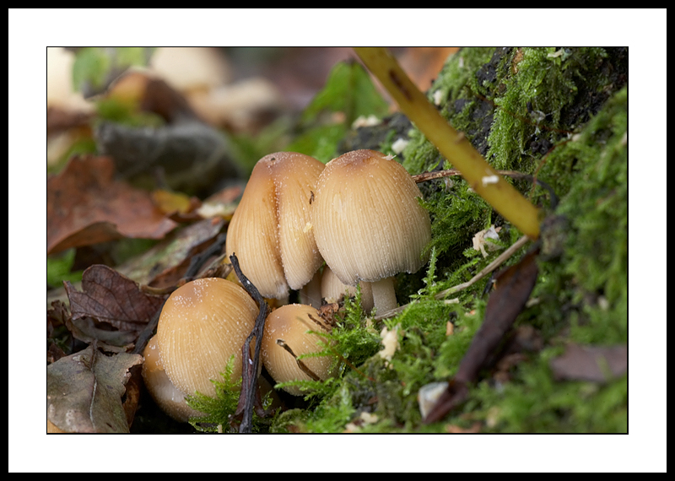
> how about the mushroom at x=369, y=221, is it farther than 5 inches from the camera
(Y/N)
Y
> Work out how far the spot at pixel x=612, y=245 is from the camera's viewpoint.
5.7 inches
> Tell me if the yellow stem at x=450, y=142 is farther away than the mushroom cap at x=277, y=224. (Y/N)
N
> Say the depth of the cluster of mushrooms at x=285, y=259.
7.5 inches
